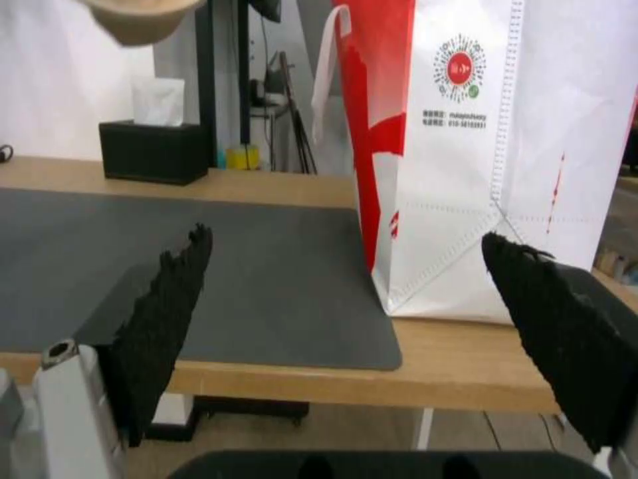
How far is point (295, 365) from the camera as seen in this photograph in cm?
30.2

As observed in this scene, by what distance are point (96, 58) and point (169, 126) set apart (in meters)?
0.31

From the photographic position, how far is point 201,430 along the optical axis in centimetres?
120.3

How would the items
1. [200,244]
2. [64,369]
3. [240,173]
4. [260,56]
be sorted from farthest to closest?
[260,56] → [240,173] → [200,244] → [64,369]

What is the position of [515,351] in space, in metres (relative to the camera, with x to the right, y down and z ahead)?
(0.206, 0.087, 0.333)

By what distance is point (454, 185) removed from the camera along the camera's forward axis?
0.32 meters

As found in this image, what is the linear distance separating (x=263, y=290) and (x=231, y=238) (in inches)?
5.69

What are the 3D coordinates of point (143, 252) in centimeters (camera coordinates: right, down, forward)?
(-25.0, 1.3, 45.8)

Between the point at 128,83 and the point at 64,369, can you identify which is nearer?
the point at 64,369

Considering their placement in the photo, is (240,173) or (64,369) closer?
(64,369)

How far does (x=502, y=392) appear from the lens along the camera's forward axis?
0.30 m

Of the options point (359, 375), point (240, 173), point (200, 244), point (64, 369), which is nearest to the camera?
point (64, 369)

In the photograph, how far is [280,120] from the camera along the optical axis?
93.60 inches

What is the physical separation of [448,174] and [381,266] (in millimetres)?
103

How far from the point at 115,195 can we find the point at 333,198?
44.9cm

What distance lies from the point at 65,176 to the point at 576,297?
957 mm

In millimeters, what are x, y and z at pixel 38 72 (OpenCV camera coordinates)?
(-754, -340, 861)

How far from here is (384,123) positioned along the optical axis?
33.3 cm

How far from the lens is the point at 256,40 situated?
2.67 meters

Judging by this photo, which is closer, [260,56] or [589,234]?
[589,234]

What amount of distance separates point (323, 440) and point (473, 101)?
1111 millimetres

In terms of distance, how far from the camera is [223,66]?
3.925 ft

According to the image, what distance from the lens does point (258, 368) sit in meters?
0.30
